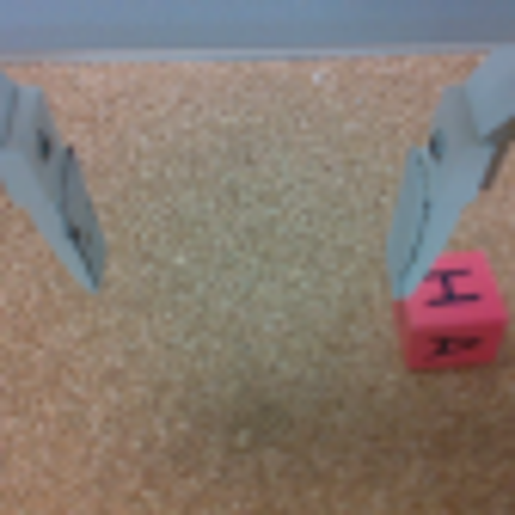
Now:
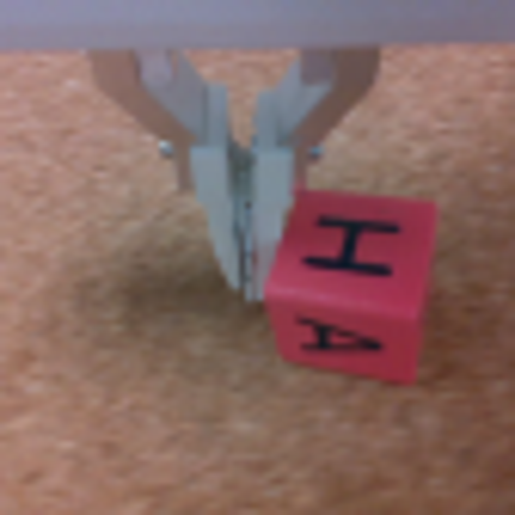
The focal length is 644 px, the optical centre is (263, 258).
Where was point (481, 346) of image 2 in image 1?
out of view
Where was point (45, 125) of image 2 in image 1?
[335, 153]
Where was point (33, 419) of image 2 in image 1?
[357, 358]
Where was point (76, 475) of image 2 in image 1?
[392, 397]
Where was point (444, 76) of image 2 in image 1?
out of view
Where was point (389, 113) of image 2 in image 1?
out of view
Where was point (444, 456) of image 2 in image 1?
out of view
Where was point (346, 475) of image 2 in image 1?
out of view
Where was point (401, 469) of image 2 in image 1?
out of view
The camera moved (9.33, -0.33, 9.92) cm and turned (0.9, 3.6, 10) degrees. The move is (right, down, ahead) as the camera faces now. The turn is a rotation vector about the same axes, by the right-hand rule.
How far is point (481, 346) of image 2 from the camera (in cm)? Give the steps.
Same point in image 1: out of view, so can't triangulate
Estimated depth ≈ 17.3 cm
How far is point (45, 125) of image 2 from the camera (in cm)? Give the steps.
Same point in image 1: (335, 153)
Lens distortion: small
Corrected for the turn = (335, 153) rotated by (-0.9, -3.6, -10) degrees = (276, 156)
Disparity in x = 276 - 45 = 231 px
Pixels from centre = 276 - 263 = 13 px
Depth = (focal length × move right - pixels from centre × move ahead) / disparity = (644 × 9.33 - 13 × 9.92) / 231 = (6008.52 - 128.96) / 231 = 5879.56 / 231 = 25.5 cm
